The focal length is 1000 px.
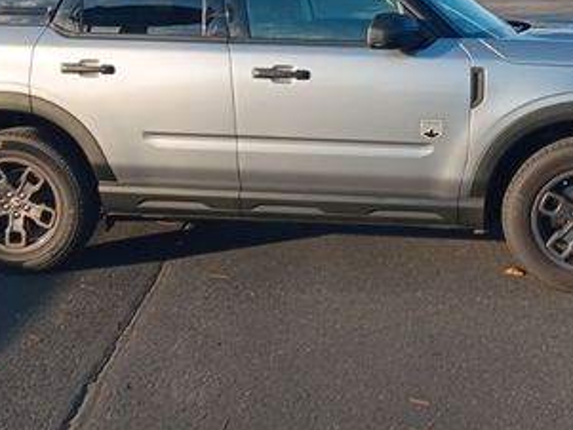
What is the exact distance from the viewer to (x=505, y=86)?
481 centimetres

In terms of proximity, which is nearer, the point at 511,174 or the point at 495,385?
the point at 495,385

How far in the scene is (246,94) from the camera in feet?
16.6

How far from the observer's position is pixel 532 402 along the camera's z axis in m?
3.91

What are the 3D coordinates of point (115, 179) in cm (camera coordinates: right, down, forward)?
(-91, -19, 541)

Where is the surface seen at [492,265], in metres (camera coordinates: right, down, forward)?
(1.13, 0.28, 5.47)

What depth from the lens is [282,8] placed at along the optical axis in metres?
5.17

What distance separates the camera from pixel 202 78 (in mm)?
5112

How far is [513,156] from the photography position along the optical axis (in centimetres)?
505

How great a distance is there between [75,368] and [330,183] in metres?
1.56

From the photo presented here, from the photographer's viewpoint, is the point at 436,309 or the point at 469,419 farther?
the point at 436,309

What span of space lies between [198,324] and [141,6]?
5.64 feet

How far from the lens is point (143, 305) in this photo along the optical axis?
16.6 feet

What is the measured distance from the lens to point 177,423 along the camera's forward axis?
12.6 ft

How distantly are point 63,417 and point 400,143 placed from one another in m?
2.07

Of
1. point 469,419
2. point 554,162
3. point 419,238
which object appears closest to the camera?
point 469,419

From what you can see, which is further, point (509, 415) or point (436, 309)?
point (436, 309)

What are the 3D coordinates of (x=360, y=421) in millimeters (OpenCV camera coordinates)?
(280, 766, 3801)

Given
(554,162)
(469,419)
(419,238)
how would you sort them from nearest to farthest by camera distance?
(469,419), (554,162), (419,238)

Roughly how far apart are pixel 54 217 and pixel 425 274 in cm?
203

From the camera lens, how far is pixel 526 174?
491 cm

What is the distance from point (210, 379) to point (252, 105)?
4.98ft

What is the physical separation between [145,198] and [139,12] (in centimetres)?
99
